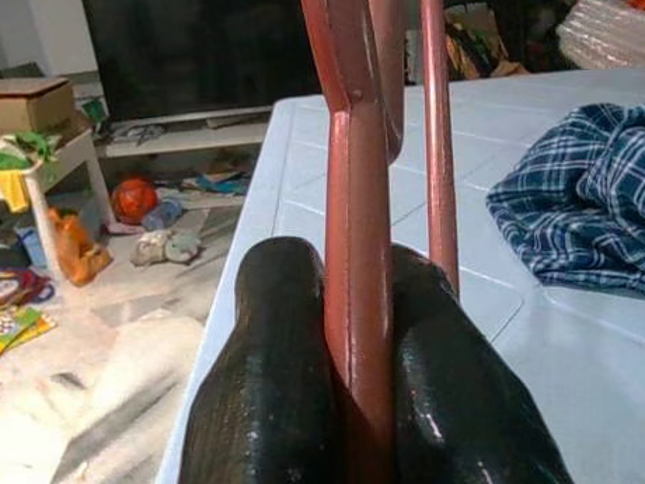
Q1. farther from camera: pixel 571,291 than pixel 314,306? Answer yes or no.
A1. yes

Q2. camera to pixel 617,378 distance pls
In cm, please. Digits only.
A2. 24

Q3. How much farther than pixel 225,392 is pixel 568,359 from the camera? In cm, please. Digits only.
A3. 19

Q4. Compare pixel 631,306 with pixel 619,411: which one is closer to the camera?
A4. pixel 619,411

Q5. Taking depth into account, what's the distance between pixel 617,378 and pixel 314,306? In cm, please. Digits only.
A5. 22

